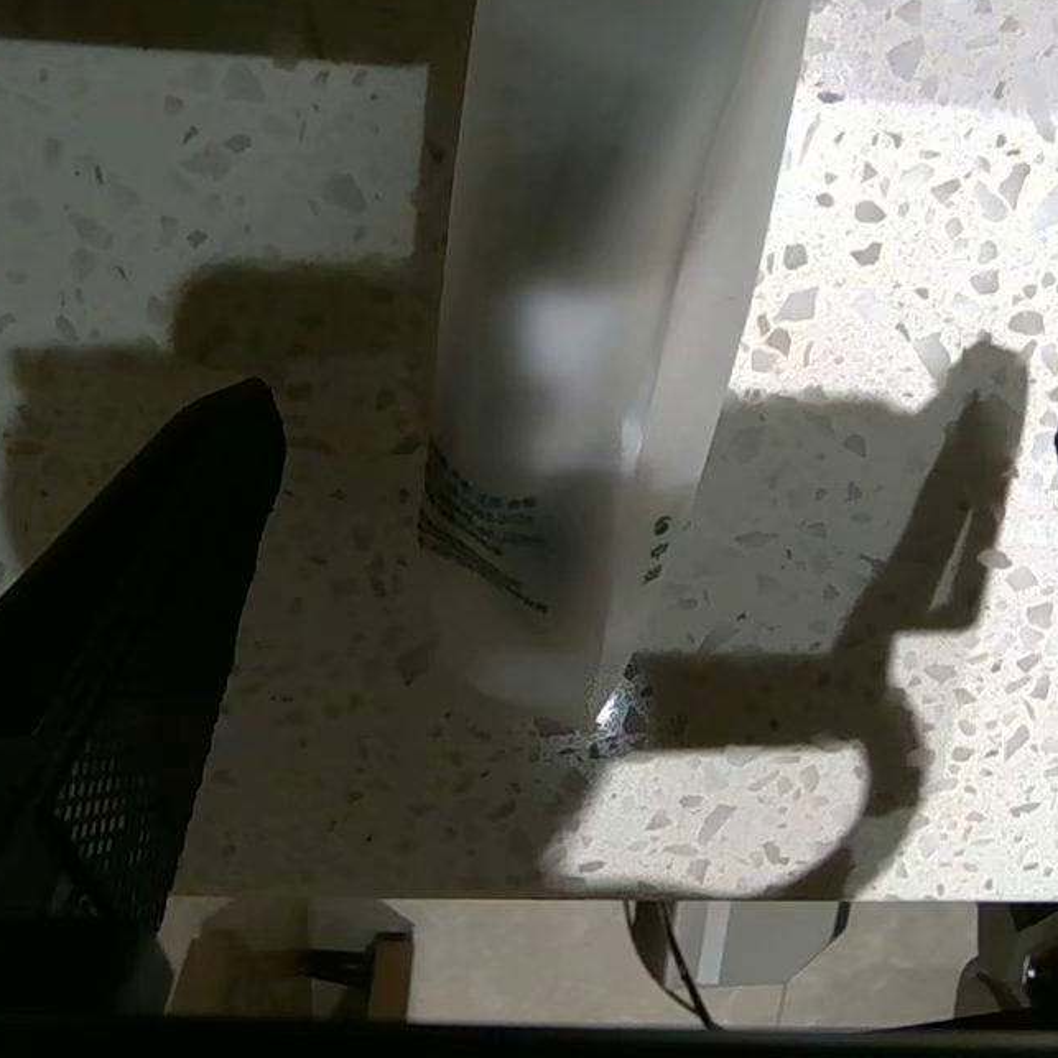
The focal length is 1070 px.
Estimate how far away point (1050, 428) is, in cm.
14.6
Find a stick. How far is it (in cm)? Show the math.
Location: (601, 283)
Edges: (445, 263), (749, 309)
Size in pixels = sqrt((749 - 445)**2 + (309 - 263)**2) = 307 px
Actual size ~ 2.8 cm
Distance = focal length * actual size / size in pixels = 1070 * 2.8 / 307 = 9.8 cm
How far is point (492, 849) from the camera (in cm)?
16.4
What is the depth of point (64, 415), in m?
0.136
